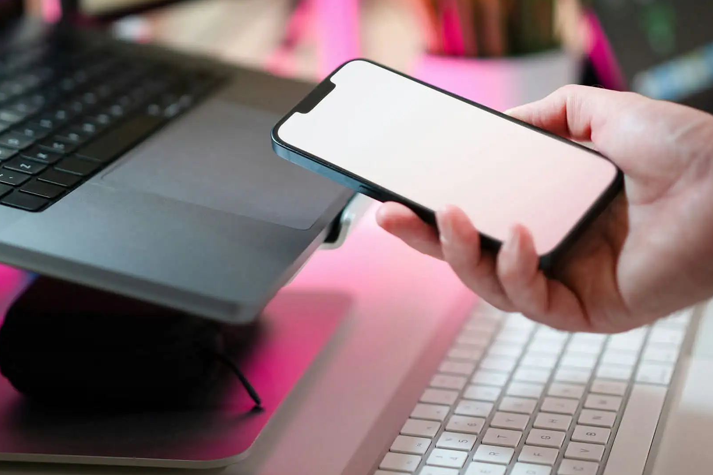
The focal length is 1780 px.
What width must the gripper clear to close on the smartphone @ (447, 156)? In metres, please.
0.057 m or so.
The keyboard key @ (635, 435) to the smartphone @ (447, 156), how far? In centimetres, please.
Approximately 14.7 cm.
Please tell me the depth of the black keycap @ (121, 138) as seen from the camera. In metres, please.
Roughly 0.858 m from the viewpoint.
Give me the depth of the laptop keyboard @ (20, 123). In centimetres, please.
Maybe 85.5 cm.
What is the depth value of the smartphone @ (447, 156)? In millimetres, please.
801 mm from the camera.
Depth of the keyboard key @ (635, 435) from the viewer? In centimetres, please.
77.4 cm from the camera.
